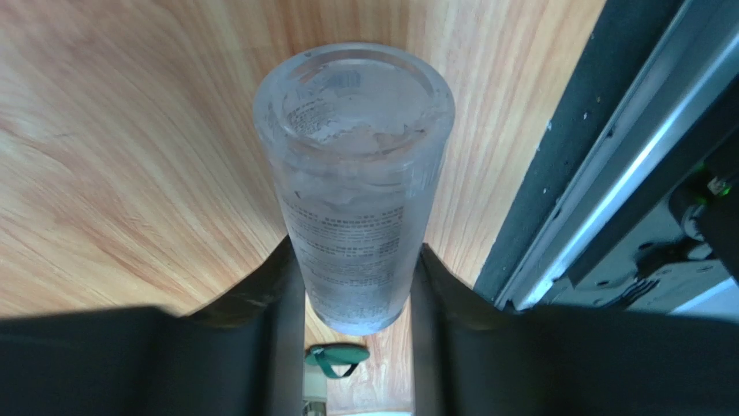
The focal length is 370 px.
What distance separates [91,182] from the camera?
118mm

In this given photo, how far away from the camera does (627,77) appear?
11.3 cm

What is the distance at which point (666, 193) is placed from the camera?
136 millimetres

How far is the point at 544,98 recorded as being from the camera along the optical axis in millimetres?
106

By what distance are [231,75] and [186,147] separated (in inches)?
1.19

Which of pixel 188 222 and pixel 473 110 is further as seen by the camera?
pixel 188 222

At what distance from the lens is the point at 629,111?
0.123 m

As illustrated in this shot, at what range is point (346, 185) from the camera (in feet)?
0.232

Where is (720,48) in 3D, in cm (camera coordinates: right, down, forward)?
(9.4, -4.2, 9.7)

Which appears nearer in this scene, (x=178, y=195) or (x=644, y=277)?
(x=178, y=195)

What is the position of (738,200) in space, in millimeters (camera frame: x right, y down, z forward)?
(113, -2, 112)

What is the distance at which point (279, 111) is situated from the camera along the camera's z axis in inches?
2.88

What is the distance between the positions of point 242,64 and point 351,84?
0.101ft

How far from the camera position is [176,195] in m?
0.126

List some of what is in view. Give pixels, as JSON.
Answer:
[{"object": "clear bottle", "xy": [354, 182]}]

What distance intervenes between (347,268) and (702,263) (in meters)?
0.204

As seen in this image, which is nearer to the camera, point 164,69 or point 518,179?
point 164,69
